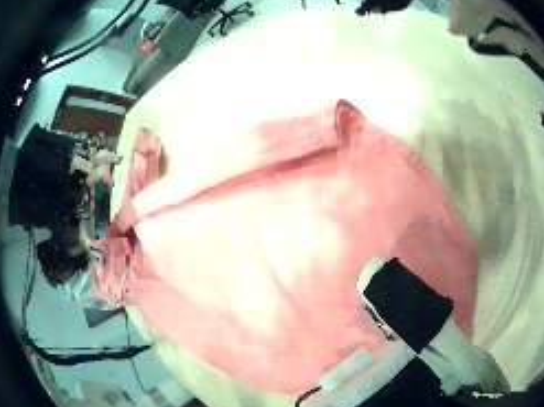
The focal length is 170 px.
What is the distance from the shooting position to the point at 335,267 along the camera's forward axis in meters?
0.090

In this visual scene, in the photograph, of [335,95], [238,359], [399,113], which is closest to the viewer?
[399,113]

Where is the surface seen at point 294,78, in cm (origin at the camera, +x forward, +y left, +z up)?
(11.3, -1.4, 10.0)

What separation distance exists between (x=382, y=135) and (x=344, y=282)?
92mm

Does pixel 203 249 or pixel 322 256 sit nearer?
pixel 322 256

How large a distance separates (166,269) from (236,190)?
0.119 m

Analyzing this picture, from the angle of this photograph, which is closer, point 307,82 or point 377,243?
point 377,243

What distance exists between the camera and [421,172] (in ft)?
0.225

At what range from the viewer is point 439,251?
0.195 feet

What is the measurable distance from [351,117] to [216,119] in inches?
4.94

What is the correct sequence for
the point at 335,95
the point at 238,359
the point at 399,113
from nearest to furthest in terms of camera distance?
the point at 399,113, the point at 335,95, the point at 238,359

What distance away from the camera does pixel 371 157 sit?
84 mm

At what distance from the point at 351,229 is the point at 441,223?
2.09 inches

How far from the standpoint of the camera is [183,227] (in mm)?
152

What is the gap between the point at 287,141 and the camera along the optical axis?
93mm

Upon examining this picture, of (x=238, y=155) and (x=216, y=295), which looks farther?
(x=216, y=295)

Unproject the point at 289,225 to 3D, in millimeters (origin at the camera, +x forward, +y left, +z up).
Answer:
(109, -12, -15)

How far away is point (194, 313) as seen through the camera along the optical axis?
13.7 cm

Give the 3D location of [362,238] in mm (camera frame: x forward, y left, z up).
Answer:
(83, -51, -20)

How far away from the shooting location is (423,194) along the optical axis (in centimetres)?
6.7

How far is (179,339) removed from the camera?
0.135 meters

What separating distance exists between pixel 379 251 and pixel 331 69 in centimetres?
13.0

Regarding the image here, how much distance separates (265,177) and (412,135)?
10.0 centimetres
